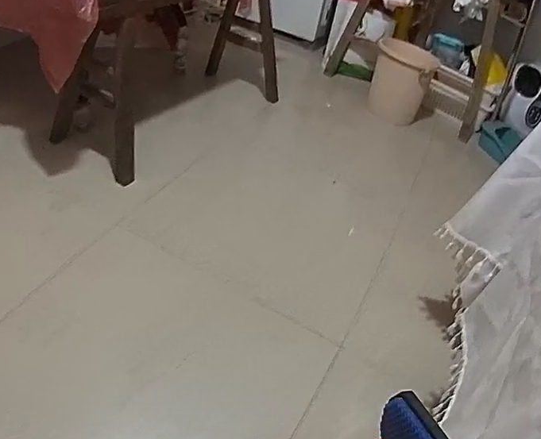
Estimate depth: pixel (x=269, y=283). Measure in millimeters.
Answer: 1115 millimeters from the camera.
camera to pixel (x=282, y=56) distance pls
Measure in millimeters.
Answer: Its depth is about 2219 millimeters.
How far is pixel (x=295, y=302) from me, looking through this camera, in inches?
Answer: Maybe 43.0 inches.
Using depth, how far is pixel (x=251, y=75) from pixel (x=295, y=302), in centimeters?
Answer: 118.3 centimeters or so.
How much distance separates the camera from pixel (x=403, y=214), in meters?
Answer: It's 1.460 meters away.
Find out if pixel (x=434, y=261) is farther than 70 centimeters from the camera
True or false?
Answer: True.
